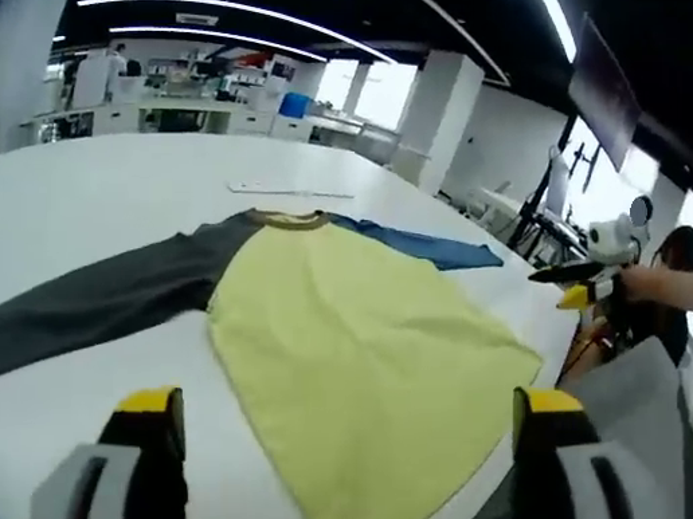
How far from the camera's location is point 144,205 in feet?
1.174

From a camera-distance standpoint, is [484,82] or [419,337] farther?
[484,82]

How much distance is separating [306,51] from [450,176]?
484.6 cm

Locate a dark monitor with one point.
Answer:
(601, 77)

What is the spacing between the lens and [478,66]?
145.46 inches

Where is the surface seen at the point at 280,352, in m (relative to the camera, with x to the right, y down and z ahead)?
(-0.056, 0.078, 0.226)

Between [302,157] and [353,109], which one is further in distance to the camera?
[353,109]

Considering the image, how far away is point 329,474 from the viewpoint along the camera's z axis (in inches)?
5.81

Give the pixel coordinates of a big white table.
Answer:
(66,200)

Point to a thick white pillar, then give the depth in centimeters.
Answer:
[451,126], 419.6 centimeters

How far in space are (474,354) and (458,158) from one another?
561.2cm

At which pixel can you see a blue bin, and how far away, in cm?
(294, 103), 243.2 cm

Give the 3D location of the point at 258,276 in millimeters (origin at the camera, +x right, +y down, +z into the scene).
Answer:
(-97, 19, 302)

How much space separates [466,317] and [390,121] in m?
6.018

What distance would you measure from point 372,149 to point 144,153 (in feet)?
8.296

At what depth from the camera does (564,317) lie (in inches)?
19.72

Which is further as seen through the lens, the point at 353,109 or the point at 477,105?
the point at 353,109

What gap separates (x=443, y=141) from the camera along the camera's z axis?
4.283m

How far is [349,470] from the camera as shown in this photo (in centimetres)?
15.4

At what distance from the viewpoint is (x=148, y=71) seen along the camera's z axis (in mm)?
3727

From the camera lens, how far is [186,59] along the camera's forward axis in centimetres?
416.4
